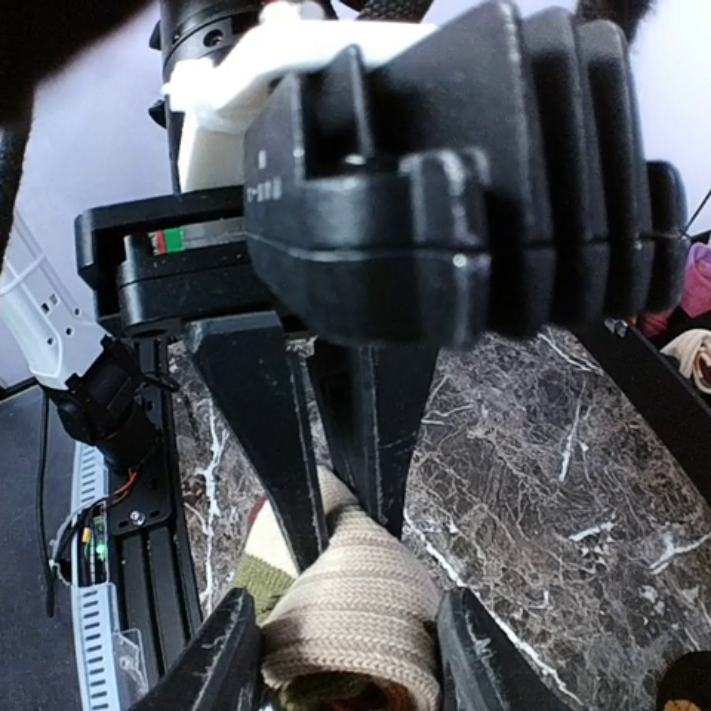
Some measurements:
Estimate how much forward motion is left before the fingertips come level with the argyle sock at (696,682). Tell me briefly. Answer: Estimated 6.2 cm.
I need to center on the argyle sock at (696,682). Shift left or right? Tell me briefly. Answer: Right, no doubt.
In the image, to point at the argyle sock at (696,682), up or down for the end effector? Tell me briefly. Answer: Looks like down.
